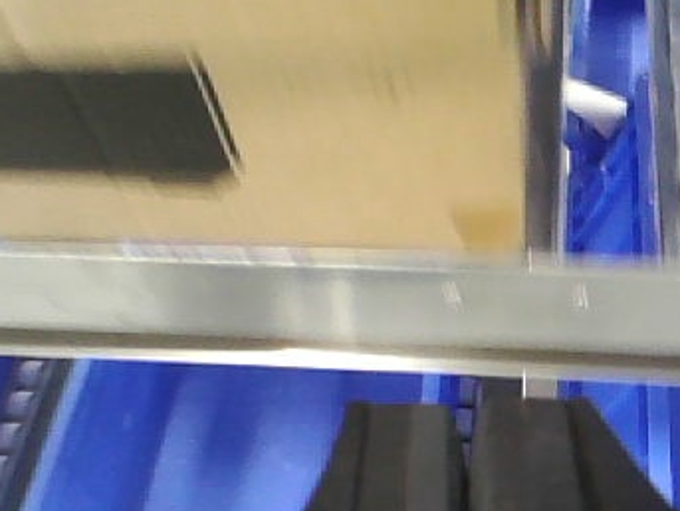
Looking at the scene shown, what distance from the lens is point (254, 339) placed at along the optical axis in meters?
0.502

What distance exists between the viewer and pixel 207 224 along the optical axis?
0.402 m

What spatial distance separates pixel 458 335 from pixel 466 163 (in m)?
0.134

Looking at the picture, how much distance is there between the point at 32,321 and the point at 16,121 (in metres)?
0.171

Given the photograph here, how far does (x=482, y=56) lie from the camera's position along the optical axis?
0.993 feet

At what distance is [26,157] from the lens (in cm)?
38.3

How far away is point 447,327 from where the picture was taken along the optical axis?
45.5cm

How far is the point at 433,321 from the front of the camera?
45.3cm

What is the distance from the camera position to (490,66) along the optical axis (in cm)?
30.5

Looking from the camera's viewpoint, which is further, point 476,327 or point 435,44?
point 476,327

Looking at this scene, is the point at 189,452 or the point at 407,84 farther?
the point at 189,452

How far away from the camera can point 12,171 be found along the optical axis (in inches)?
15.43

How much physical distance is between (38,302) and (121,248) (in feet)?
0.259

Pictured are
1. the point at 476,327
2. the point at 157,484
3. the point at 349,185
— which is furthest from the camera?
the point at 157,484

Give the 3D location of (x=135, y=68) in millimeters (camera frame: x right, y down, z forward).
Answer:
(-66, -62, 331)

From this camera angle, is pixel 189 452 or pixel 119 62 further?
pixel 189 452

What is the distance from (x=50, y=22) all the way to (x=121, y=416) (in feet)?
2.037

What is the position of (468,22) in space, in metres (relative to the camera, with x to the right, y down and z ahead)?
(0.039, -0.070, 0.292)

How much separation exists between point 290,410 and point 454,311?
520 millimetres

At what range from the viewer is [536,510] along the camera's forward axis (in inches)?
3.61

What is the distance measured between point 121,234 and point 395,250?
0.114 metres

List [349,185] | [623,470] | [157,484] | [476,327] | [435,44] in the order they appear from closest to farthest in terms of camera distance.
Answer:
[623,470], [435,44], [349,185], [476,327], [157,484]

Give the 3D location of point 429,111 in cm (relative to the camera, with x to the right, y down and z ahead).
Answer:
(3.0, -4.8, 32.8)
